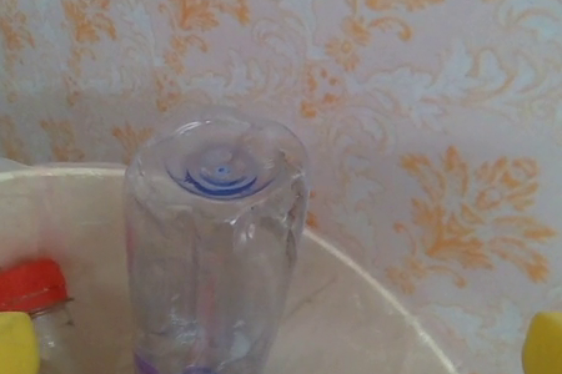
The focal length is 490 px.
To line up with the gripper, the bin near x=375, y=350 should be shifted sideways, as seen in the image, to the left.
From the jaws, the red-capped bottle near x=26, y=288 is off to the left as seen in the photo.
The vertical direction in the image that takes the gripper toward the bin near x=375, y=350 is down.
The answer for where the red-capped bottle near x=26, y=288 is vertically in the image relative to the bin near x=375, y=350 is up.
